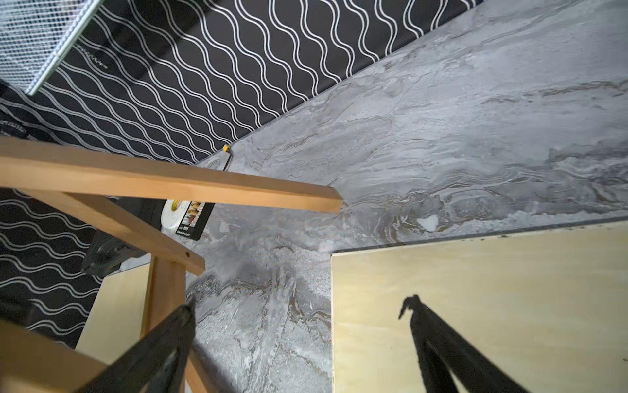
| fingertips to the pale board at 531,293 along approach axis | 7.2 cm |
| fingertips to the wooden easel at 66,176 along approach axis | 3.4 cm |
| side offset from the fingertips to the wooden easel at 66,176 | 11.5 cm left |
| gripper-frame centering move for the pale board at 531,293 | 19.4 cm right; 6.9 cm down |
